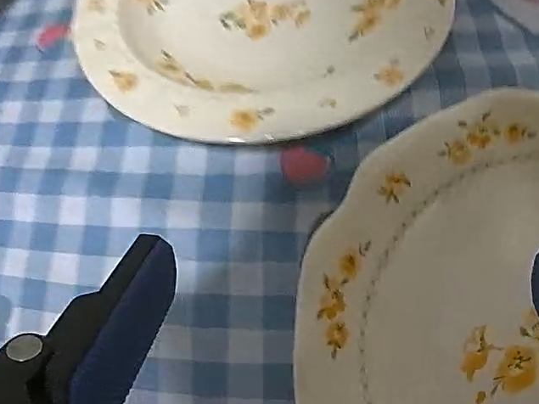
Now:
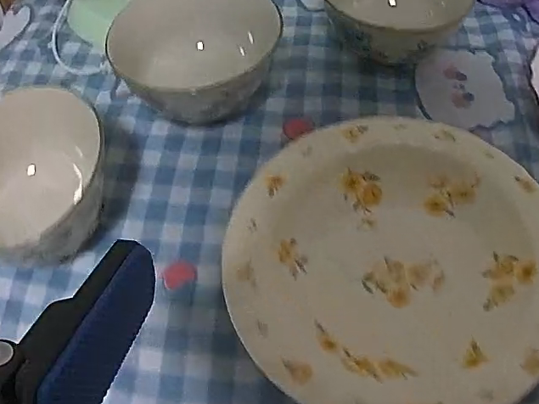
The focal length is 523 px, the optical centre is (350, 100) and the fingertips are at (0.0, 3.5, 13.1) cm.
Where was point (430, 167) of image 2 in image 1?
out of view
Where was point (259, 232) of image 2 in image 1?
out of view
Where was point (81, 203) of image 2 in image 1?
out of view
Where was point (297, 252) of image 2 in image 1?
out of view
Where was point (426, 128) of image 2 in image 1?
out of view
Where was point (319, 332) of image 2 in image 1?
[165, 58]
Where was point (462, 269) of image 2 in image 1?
[329, 5]
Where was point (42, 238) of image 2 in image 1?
out of view
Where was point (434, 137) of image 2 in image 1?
out of view
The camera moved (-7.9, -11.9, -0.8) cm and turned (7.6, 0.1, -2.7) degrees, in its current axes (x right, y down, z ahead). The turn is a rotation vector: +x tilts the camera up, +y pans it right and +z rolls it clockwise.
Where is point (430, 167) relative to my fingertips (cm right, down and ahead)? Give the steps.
In image 1: out of view, so can't triangulate
Depth ≈ 34.1 cm
Right of the camera = (x - centre x) * depth / focal length = (430 - 350) * 34.1 / 523 = 5.2 cm
Down from the camera = (y - centre y) * depth / focal length = (167 - 100) * 34.1 / 523 = 4.4 cm
Offset = (right, down, depth) - fingertips = (5.2, 4.4, 34.1) - (0.0, 3.5, 13.1) = (5.2, 0.9, 21.0) cm
Would closing now pinch that exact spot? no
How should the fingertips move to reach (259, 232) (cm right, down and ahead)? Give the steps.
In image 1: out of view, so can't triangulate
Depth ≈ 28.7 cm
Right of the camera ≈ -5.2 cm
Down from the camera ≈ 7.5 cm
Offset = (right, down, depth) - fingertips = (-5.2, 7.5, 28.7) - (0.0, 3.5, 13.1) = (-5.2, 4.0, 15.6) cm
Would closing now pinch that exact spot? no
